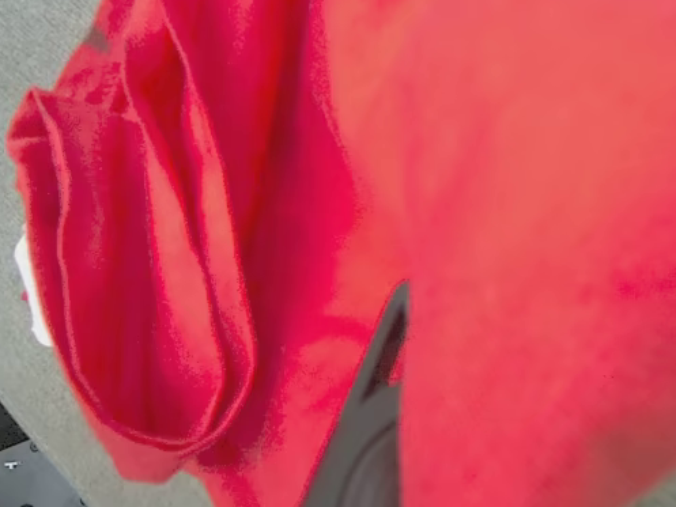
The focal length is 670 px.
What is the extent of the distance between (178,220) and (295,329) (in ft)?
0.137

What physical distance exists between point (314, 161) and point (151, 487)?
0.128 metres

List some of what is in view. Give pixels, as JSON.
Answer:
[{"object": "garment", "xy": [550, 186]}]

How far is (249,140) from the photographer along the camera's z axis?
181 mm

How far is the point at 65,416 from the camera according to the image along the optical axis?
25.1 centimetres

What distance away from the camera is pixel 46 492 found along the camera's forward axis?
535 mm

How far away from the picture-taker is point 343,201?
0.579 feet

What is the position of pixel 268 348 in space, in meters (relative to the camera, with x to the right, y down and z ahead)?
(-0.018, 0.025, 0.181)

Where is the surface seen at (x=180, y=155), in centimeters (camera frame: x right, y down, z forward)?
(-4.2, -2.7, 18.6)

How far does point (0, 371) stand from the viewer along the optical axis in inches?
10.62

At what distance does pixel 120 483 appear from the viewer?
240 mm

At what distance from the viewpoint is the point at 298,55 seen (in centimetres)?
17.9

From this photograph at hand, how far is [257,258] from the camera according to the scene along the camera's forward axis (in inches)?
7.21
